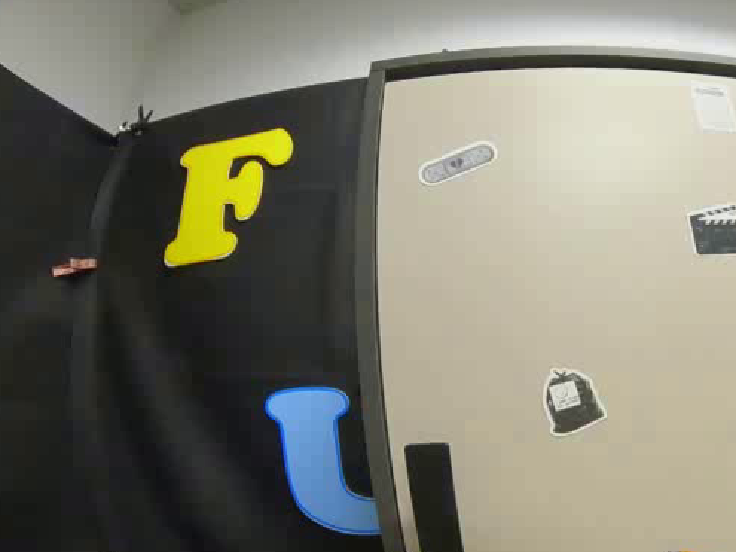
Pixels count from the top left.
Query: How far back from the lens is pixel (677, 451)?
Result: About 0.244 meters
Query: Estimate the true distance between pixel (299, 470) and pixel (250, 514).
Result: About 0.140 meters
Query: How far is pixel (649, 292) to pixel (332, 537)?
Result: About 0.703 meters
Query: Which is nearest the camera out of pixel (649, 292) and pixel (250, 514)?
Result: Pixel (649, 292)
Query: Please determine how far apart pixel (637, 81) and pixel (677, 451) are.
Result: About 0.333 meters
